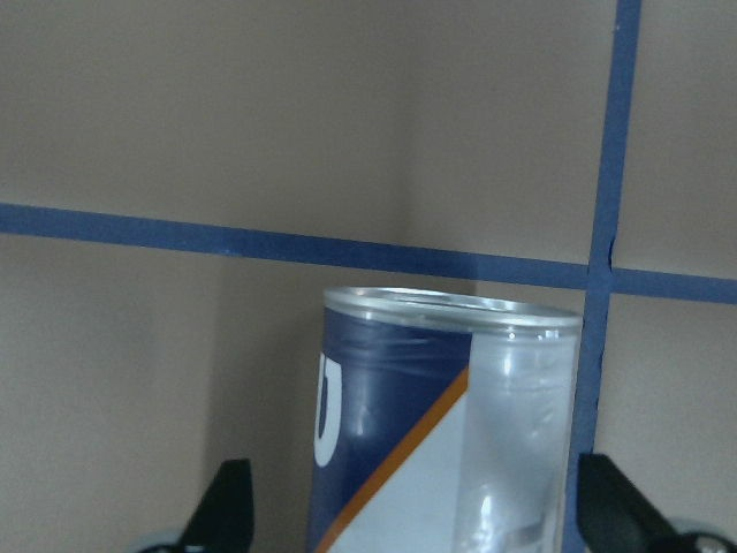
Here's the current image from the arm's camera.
How far is pixel (548,278) from where the picture was taken in cm?
20.3 centimetres
Depth to pixel (537,103), please. (Unit: cm)
20.1 centimetres
How far does pixel (189,400) lie from the point of view of this shot in cm?
18.8 centimetres
How far off is pixel (17,392) from whoever took this picture in cm?
18.1 centimetres
How far away from the viewer does pixel (693,136) sit in cm?
20.9 centimetres
